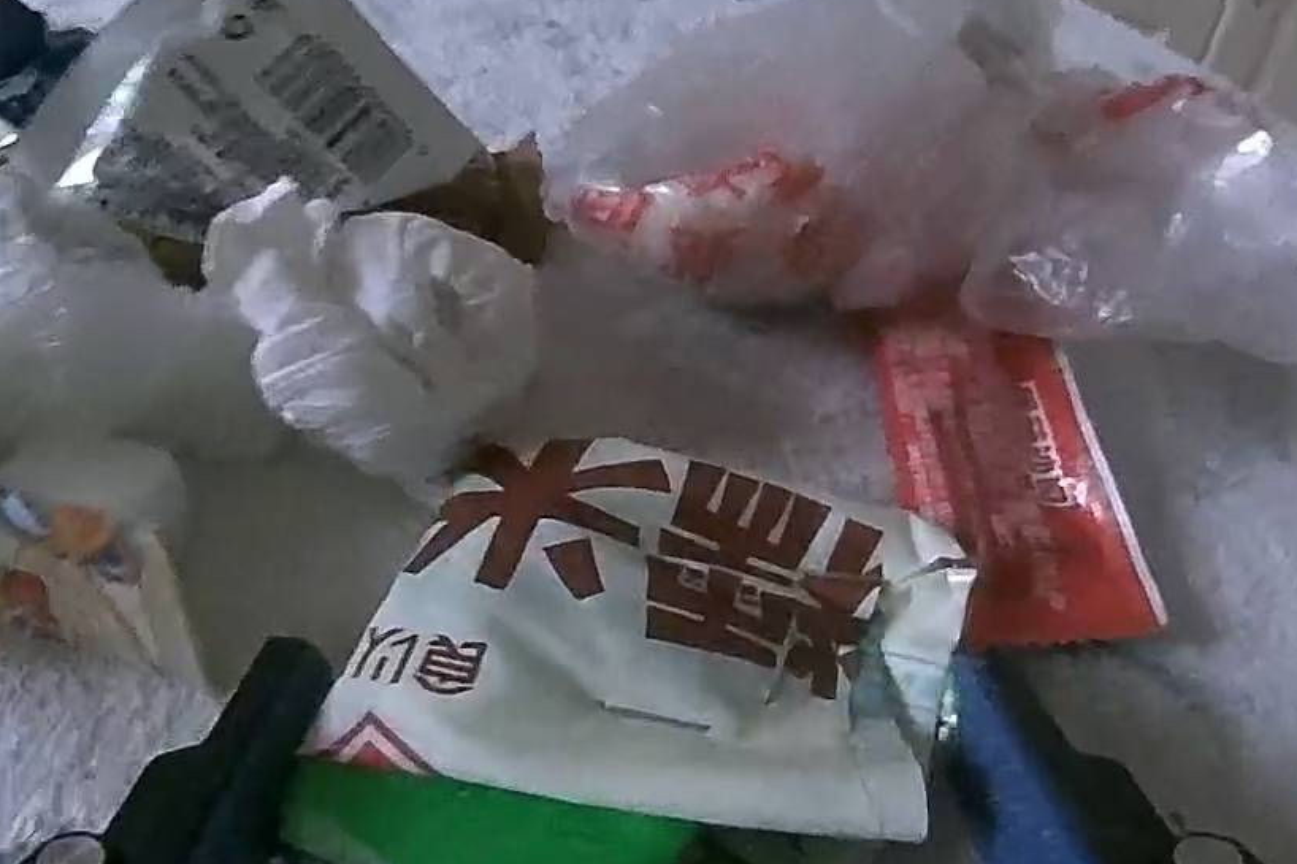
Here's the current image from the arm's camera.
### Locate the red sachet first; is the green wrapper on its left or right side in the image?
Left

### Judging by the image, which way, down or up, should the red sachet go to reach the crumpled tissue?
Up

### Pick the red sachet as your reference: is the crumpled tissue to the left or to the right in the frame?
Left

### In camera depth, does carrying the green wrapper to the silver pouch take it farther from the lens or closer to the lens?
Farther

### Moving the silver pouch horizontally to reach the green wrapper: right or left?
Right

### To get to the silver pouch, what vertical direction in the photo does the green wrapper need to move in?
Up

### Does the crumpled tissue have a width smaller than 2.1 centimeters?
Nope

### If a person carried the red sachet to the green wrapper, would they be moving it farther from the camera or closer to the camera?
Closer

